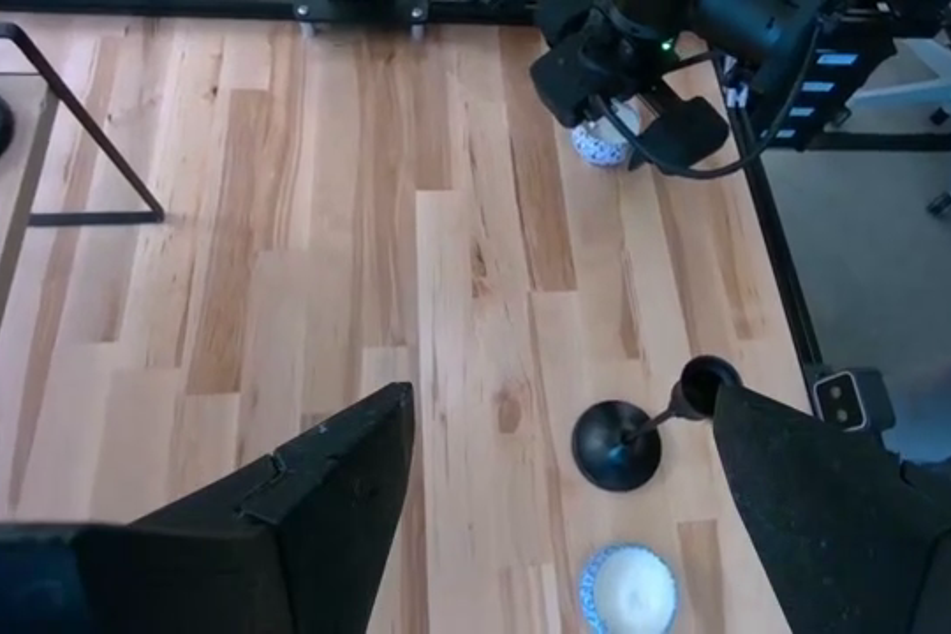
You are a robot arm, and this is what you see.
Does the corner candlestick holder at pixel (615, 439) lie left or right of the jaws?
Right.
How far does the arm still need to advance before the fingertips are even with the corner candlestick holder at pixel (615, 439)? Use cm.
26.9 cm.
What's the end-effector-frame vertical offset between the gripper's line and the corner candlestick holder at pixel (615, 439)? Use cm.
Down by 16.8 cm.
